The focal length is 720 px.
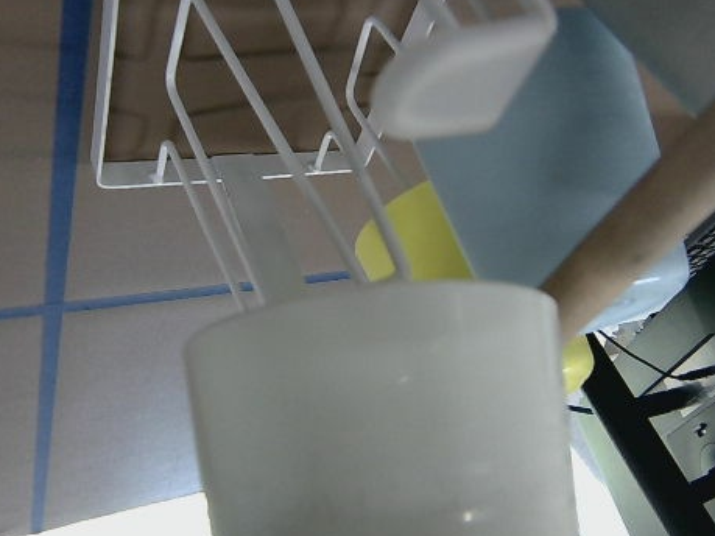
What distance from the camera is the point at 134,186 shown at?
0.312 meters

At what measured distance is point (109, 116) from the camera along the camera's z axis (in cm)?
29.0

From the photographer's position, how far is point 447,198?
221 millimetres

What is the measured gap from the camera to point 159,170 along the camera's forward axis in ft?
1.030

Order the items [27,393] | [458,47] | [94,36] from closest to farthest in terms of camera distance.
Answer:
1. [458,47]
2. [94,36]
3. [27,393]

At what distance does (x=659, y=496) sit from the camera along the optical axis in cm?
64.1

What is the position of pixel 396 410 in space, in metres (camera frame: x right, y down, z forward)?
(0.005, 0.019, 0.097)

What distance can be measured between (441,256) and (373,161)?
0.147 metres

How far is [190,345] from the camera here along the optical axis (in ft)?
0.390

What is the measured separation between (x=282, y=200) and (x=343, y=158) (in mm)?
41

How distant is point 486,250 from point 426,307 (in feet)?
0.364

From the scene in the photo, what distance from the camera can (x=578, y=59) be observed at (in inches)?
7.83

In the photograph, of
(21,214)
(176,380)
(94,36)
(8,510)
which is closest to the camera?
(94,36)

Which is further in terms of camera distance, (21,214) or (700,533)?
(700,533)

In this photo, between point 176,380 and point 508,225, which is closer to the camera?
point 508,225

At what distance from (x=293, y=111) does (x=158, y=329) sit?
0.189 m

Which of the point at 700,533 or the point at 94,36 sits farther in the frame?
the point at 700,533

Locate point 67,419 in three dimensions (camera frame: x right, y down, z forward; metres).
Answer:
(-0.205, 0.108, 0.508)

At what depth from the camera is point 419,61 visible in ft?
0.310

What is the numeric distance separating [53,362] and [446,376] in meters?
0.392

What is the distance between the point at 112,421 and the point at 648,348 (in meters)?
0.517

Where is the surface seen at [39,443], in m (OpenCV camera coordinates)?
(-0.232, 0.128, 0.522)

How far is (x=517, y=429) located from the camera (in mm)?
105
